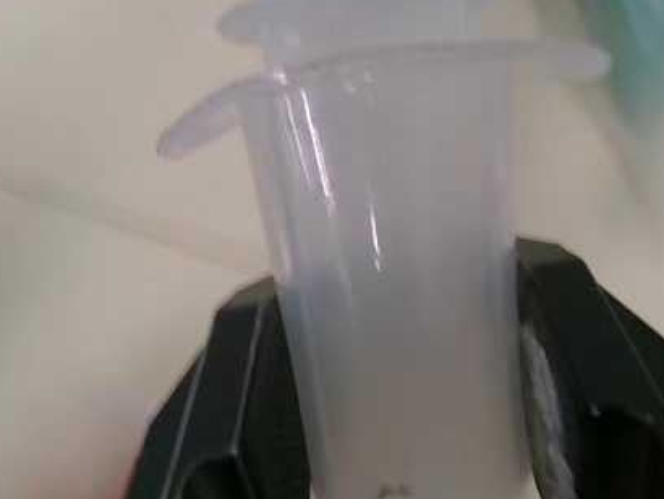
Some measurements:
Please report the distance between the lens and the spot at [439, 125]. I need it in m. The camera is 0.074 m from the spot at [439, 125].
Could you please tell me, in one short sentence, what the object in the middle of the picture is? It is a translucent plastic syringe.
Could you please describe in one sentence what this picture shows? A translucent plastic syringe is held between two black gripper fingers above a pale, blurry surface, with a blurred teal object in the upper right corner.
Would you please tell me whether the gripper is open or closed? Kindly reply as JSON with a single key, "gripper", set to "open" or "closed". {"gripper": "closed"}
Can you tell how far the spot at [507, 472] is from the camera, in m? Around 0.083 m.
I want to know how far the spot at [280, 162] is from the camera. I need it in m. Roughly 0.079 m from the viewpoint.
